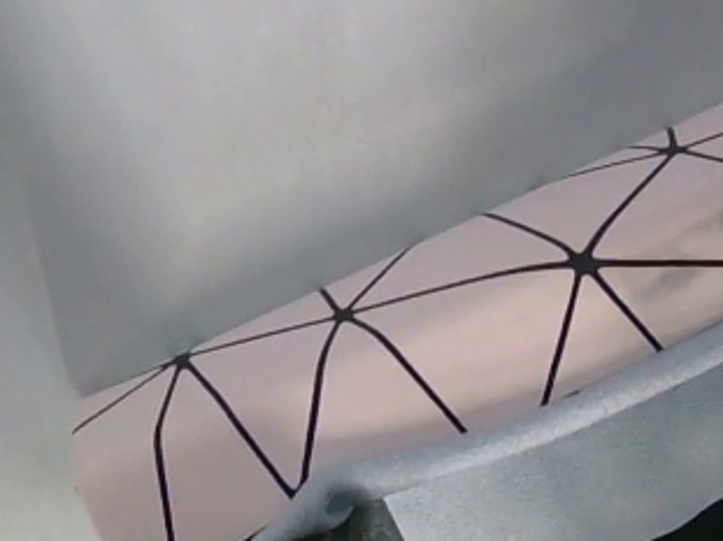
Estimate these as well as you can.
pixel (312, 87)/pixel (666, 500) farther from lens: Pixel (666, 500)
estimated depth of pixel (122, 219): 13.4 cm
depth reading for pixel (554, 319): 12.6 cm
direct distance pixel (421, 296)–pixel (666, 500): 6.8 cm
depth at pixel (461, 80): 14.2 cm
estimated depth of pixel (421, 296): 13.0 cm
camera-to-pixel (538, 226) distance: 13.5 cm
